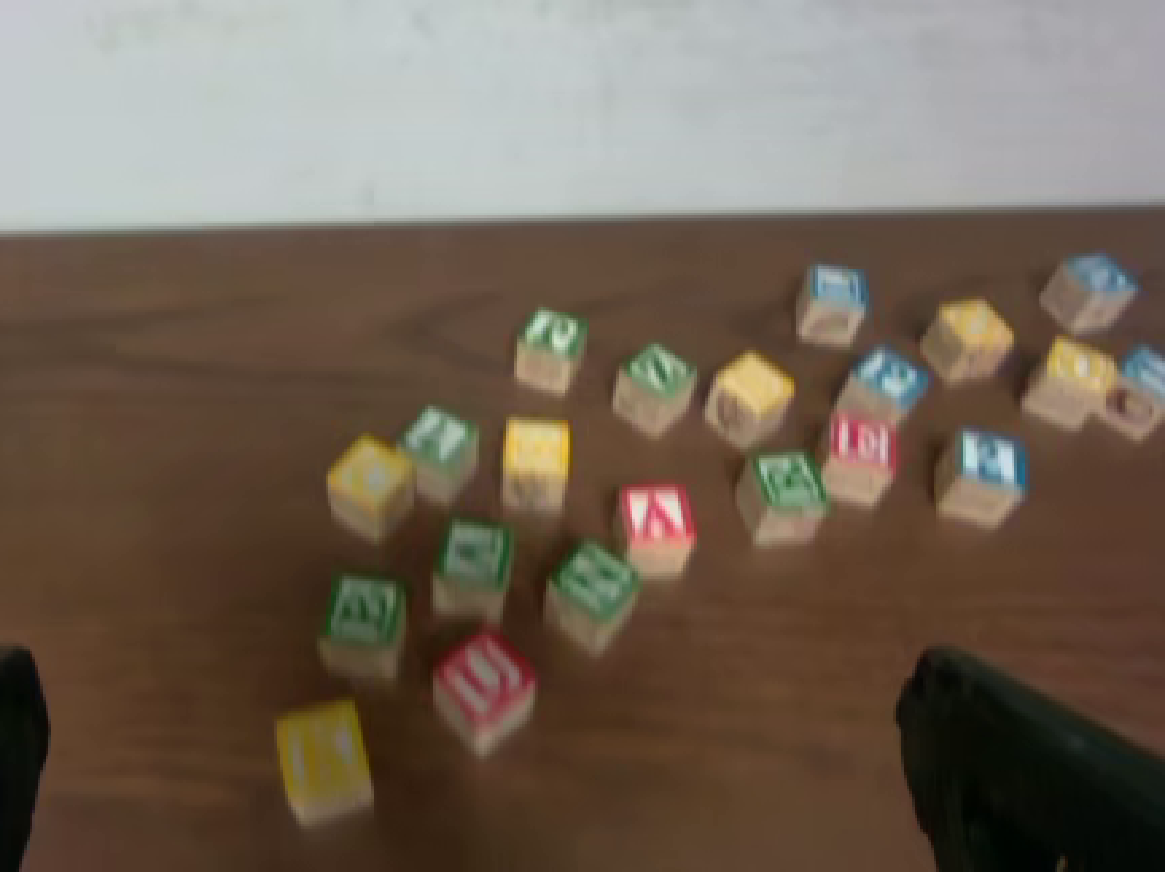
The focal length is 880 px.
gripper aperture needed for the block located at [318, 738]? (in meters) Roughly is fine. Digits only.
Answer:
0.03
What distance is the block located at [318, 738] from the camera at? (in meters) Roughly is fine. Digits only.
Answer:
0.32
